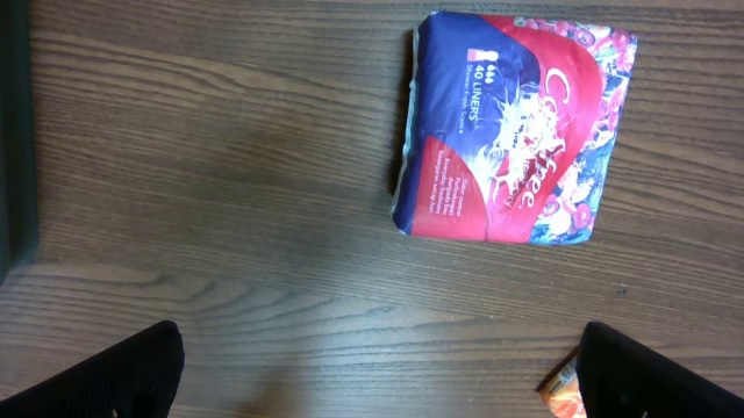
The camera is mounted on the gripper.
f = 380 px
1. In which lateral direction, left or right, does the packet at (520, 81) sit relative to the gripper?
A) left
B) right
B
2. Teleop check: in the wrist view, should I jog up or down to line up with the packet at (520, 81), and how far?
A) up by 4.4 cm
B) down by 4.4 cm
A
3. Does the TCP fall short of the packet at (520, 81) after 7 cm along its heading?
A) Yes
B) No
A
